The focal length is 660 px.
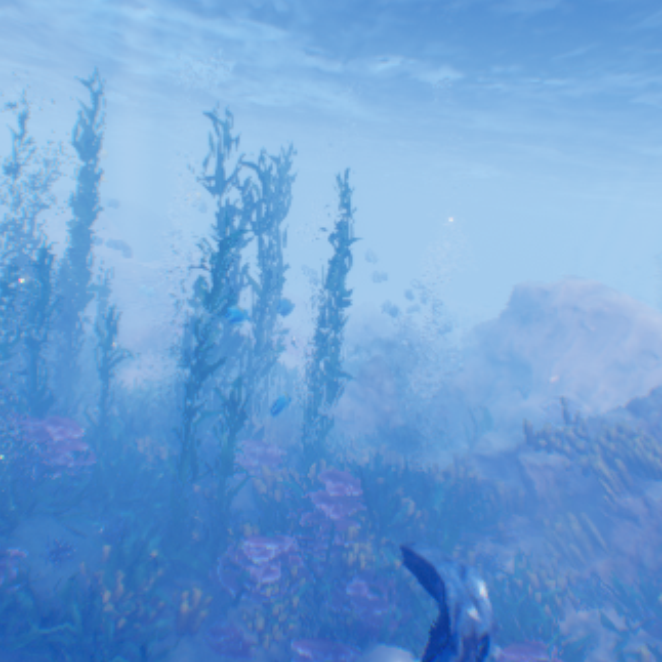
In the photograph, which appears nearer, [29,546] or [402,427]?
[29,546]

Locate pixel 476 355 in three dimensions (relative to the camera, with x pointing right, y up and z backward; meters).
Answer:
(5.52, -0.75, -25.85)

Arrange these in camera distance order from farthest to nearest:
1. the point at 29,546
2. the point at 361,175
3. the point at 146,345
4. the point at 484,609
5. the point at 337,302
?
the point at 361,175 → the point at 146,345 → the point at 337,302 → the point at 29,546 → the point at 484,609

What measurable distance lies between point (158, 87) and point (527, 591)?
3043cm

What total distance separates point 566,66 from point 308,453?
51.8 feet

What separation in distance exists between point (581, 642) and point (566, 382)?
38.3 feet

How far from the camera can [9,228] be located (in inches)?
572

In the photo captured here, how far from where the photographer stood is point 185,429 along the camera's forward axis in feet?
37.7

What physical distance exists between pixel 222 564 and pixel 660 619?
6935mm

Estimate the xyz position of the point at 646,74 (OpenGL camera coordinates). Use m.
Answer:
(10.50, 8.65, -21.48)

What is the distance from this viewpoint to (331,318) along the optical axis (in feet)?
47.5

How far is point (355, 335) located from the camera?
38181mm

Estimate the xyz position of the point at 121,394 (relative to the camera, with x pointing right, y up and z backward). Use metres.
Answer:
(-5.61, -1.58, -17.58)

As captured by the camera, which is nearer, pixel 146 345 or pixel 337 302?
pixel 337 302

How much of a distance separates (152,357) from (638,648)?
673 inches

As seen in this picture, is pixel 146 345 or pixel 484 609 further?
pixel 146 345

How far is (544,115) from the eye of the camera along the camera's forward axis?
29325mm

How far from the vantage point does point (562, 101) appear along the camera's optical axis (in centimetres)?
2632

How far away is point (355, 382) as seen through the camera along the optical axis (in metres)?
23.1

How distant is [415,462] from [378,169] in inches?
1824

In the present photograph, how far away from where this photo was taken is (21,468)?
12.7m

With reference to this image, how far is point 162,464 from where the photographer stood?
14.4 meters

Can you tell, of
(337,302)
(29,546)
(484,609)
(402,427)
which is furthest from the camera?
(402,427)
